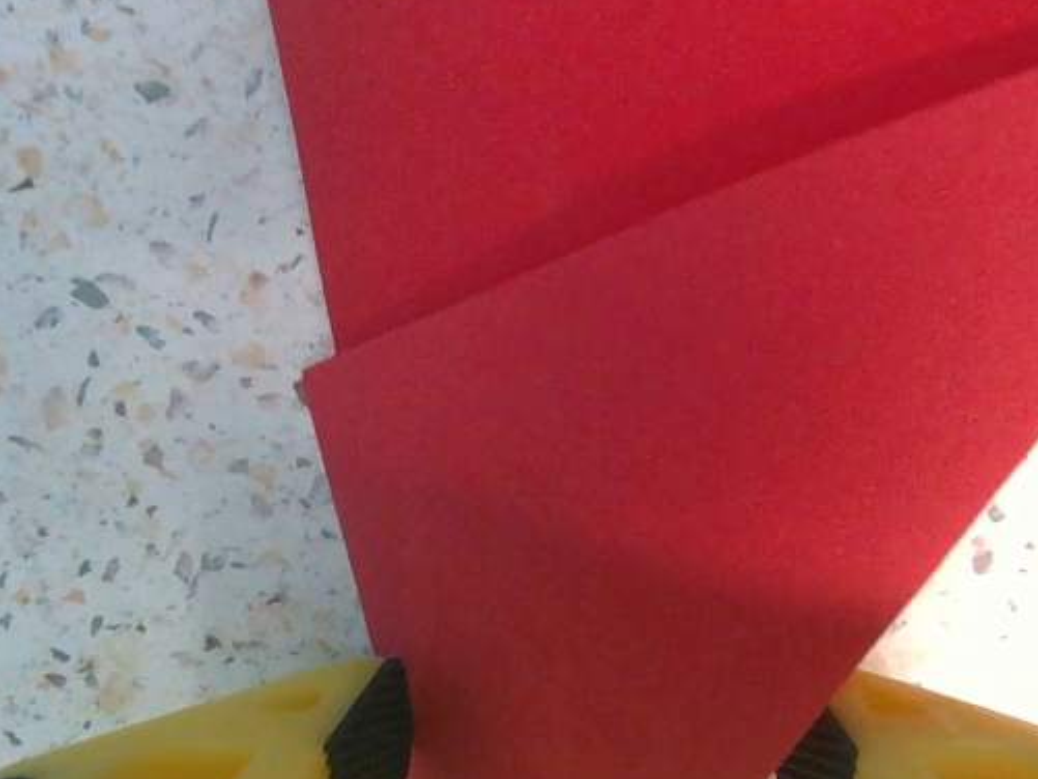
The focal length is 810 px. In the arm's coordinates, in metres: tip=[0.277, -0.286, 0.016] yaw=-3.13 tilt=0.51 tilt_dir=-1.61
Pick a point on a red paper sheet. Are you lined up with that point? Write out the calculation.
Red paper sheet: pixel (519, 83)
Going straight down, the gripper lands at: (591, 701)
Error right in the picture ≈ -0.009 m
Error up in the picture ≈ 0.073 m
Picture right, in the arm's axes = (cos(yaw), sin(yaw)) = (cos(-3.13), sin(-3.13)) = (-1.000, -0.012)
Picture up, in the arm's axes = (-sin(yaw), cos(yaw)) = (0.012, -1.000)
Move = error right · picture right + error up · picture up = -0.009 · (-1.000, -0.012) + 0.073 · (0.012, -1.000) = (0.010, -0.073) m
New position = tip + move = (0.277, -0.286) + (0.010, -0.073) = (0.287, -0.359) m
Length of the move = √(0.010² + (-0.073)²) = 0.074 m
Lined up (within 0.02 m)? 0.074 ≥ 0.02, so no
